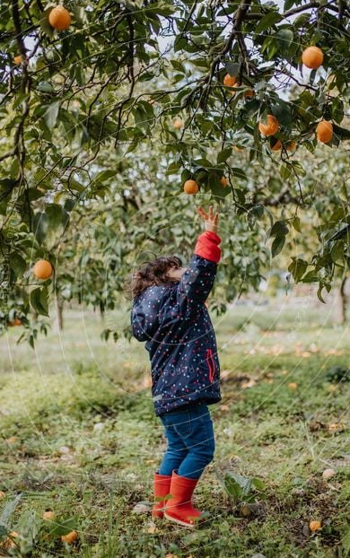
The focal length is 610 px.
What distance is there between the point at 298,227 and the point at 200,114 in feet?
1.93

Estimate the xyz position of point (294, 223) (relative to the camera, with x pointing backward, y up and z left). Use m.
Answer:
(-2.05, 0.18, -0.40)

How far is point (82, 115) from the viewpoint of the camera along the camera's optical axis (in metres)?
1.95

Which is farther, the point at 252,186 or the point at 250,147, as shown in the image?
the point at 252,186

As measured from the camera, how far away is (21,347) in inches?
260

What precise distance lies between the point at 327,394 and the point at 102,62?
257 cm

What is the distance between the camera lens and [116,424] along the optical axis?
359cm

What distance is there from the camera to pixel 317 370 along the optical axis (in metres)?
4.43

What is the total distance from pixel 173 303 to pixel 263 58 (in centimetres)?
90

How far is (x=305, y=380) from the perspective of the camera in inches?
164

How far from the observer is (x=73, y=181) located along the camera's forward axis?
5.86 ft

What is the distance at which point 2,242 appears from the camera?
1630mm

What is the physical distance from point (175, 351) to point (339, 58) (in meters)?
1.13

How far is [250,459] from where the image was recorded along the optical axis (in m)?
2.82

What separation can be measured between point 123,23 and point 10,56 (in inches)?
14.3

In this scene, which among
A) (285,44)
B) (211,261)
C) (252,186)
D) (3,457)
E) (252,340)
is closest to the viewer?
(285,44)

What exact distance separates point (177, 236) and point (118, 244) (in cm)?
35

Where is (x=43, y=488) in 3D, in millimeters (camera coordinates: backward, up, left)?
(-2551, -882, 553)

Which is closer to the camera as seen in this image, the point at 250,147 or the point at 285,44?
the point at 285,44

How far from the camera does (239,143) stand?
2.25 meters

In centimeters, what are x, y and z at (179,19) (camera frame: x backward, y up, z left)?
(-219, 91, -2)

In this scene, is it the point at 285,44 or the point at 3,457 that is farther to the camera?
the point at 3,457

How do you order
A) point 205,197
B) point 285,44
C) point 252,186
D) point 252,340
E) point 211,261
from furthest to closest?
1. point 252,340
2. point 252,186
3. point 205,197
4. point 211,261
5. point 285,44
